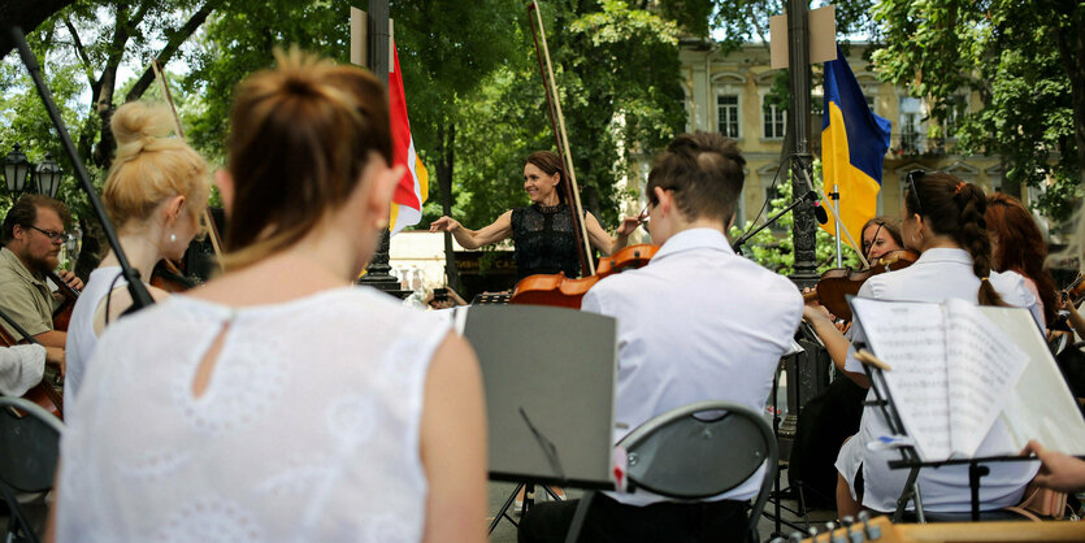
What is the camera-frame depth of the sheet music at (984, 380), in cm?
237.1
